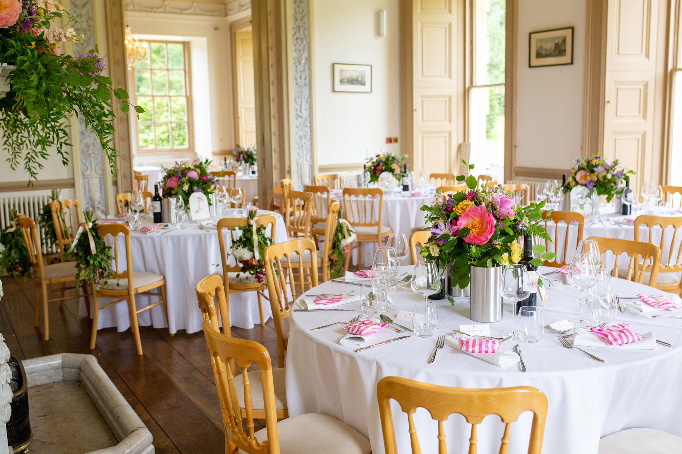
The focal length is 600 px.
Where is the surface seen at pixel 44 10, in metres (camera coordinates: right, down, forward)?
(-0.97, -0.71, 1.96)

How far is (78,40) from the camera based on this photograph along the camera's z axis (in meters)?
2.22

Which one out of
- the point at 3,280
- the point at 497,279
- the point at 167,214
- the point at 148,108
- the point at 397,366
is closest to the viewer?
the point at 397,366

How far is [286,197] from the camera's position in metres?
6.55

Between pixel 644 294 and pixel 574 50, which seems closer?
pixel 644 294

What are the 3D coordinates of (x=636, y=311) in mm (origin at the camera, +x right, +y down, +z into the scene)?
(1176, 337, 2365)

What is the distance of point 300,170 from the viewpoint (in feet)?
27.8

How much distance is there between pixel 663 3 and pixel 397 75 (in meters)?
3.71

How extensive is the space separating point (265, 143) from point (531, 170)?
3.64 m

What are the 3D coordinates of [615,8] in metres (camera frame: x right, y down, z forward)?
(3.01, -2.40, 6.53)

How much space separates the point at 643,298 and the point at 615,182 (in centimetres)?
246

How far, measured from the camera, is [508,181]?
7.92m

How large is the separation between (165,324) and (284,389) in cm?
258

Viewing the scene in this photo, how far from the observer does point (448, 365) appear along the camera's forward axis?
1909 mm

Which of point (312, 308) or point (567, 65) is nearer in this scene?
point (312, 308)

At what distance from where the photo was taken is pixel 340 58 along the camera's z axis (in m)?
8.58

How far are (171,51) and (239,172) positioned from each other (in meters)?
3.87

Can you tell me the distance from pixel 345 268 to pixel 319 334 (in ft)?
11.7

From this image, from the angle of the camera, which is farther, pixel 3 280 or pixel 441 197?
pixel 3 280

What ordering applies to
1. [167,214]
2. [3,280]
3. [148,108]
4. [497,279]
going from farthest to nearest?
[148,108] → [3,280] → [167,214] → [497,279]

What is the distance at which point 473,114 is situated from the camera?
9.16 meters

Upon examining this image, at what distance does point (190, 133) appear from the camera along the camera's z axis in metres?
12.0

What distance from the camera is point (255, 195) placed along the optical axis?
9254mm
